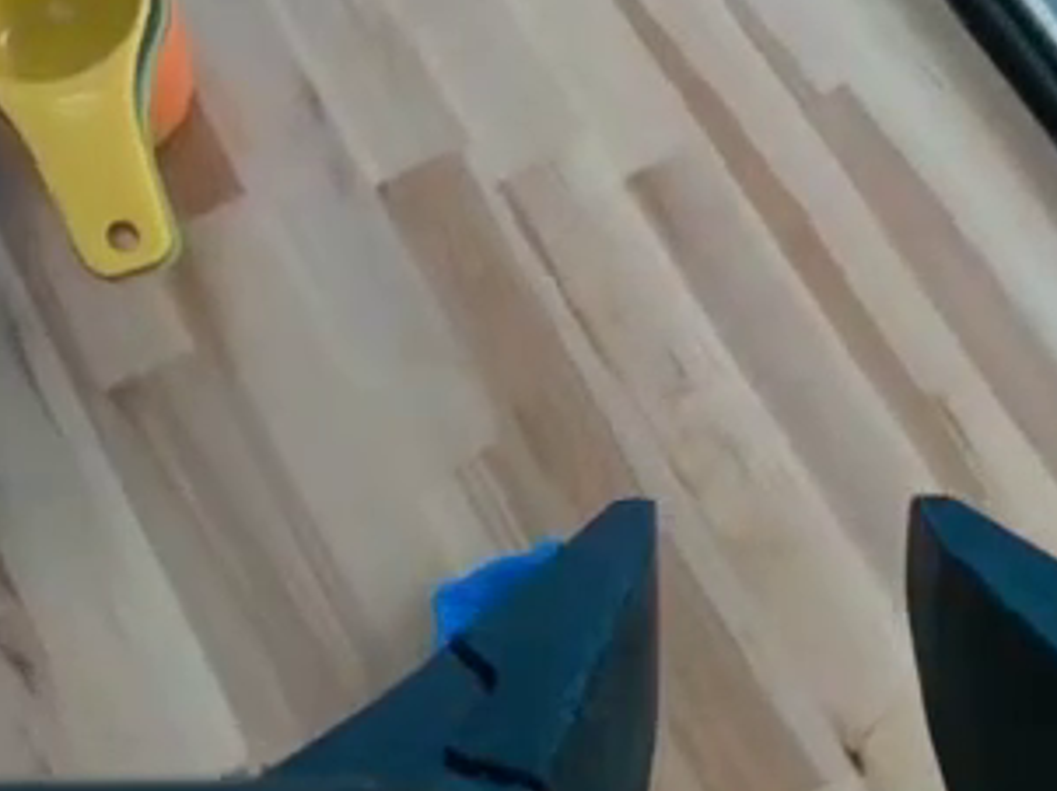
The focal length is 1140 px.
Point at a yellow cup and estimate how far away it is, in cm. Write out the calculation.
Pixel: (50, 26)
Endpoints: (18, 132), (169, 19)
Size in pixels = √((169 − 18)² + (132 − 19)²) = 189 px
True size ≈ 6.5 cm
Depth = focal length × true size / size in pixels = 1140 × 6.5 / 189 = 39.2 cm
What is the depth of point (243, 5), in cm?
48.0
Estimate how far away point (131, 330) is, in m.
0.427
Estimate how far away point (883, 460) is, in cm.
45.4
